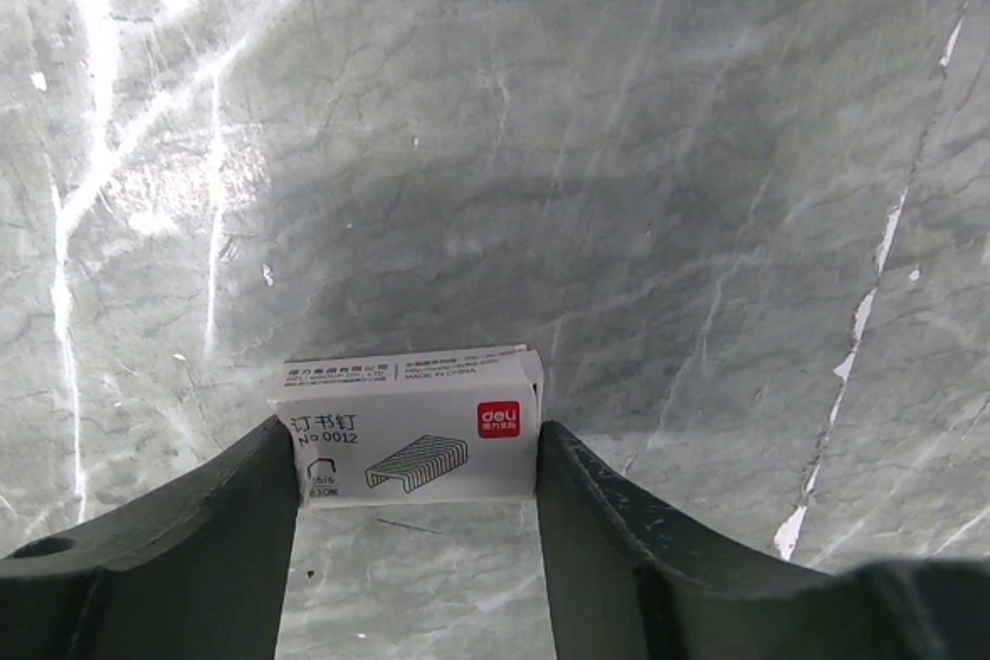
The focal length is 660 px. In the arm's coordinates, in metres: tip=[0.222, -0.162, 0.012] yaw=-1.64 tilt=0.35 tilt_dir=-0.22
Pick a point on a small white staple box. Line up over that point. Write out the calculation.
Small white staple box: pixel (424, 425)
Spot straight below the gripper: (423, 431)
Offset right in the image ≈ 0.000 m
Offset up in the image ≈ 0.010 m
Image right, in the arm's axes = (cos(yaw), sin(yaw)) = (cos(-1.64), sin(-1.64)) = (-0.069, -0.998)
Image up, in the arm's axes = (-sin(yaw), cos(yaw)) = (0.998, -0.069)
Move = offset right × image right + offset up × image up = 0.000 × (-0.069, -0.998) + 0.010 × (0.998, -0.069) = (0.010, -0.001) m
New position = tip + move = (0.222, -0.162) + (0.010, -0.001) = (0.232, -0.163) m
Distance to move = √(0.010² + (-0.001)²) = 0.010 m
Already lined up (within 0.02 m)? 0.010 < 0.02, so yes
